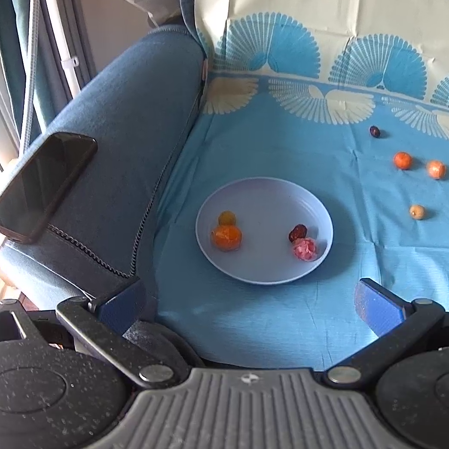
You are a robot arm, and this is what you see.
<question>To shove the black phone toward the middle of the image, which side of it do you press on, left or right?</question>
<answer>left</answer>
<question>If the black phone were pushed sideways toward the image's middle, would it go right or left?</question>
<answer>right</answer>
